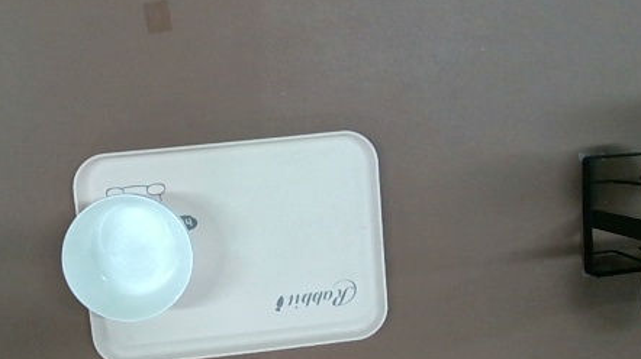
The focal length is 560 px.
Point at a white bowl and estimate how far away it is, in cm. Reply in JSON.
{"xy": [128, 254], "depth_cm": 55.7}
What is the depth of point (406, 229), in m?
0.591
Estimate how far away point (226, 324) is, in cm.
58.7
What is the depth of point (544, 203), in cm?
59.8
